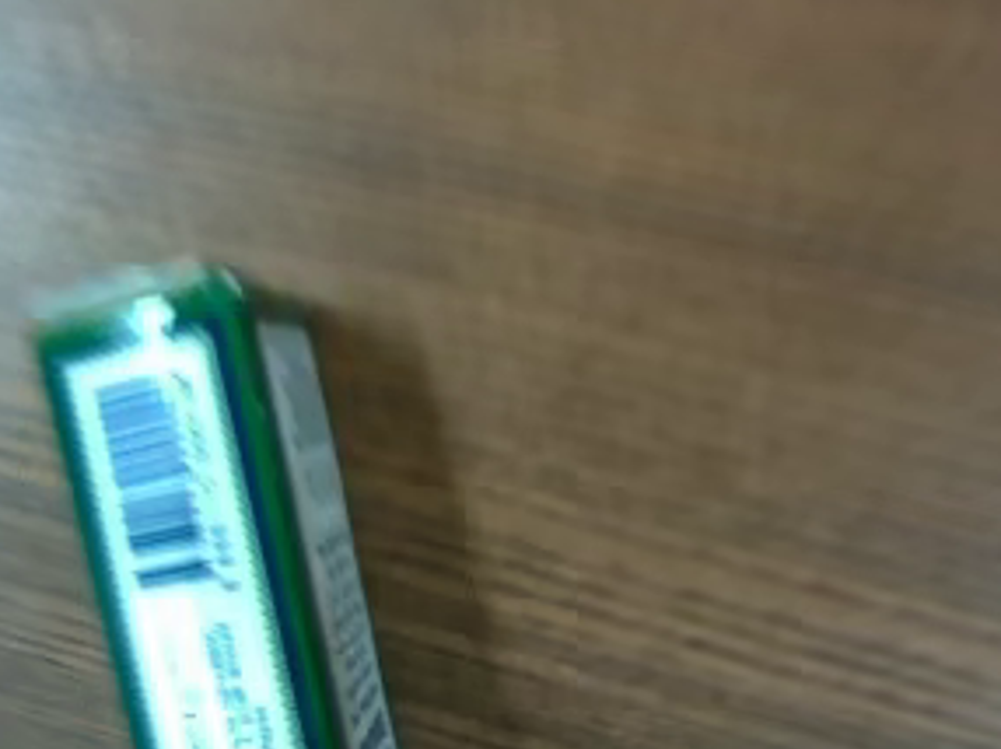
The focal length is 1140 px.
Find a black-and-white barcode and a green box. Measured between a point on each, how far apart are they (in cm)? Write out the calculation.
Black-and-white barcode: at (148, 442), depth ~ 12.4 cm
Green box: at (180, 355), depth ~ 12.2 cm
Offset in the image plane ~ 1.0 cm
Depth offset = 12.4 - 12.2 = 0.2 cm
Distance = sqrt(offset in the image plane**2 + depth offset**2) = sqrt(1.0**2 + 0.2**2) = 1.0 cm
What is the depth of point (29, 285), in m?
0.161
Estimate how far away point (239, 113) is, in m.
0.154
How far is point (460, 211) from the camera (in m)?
0.150
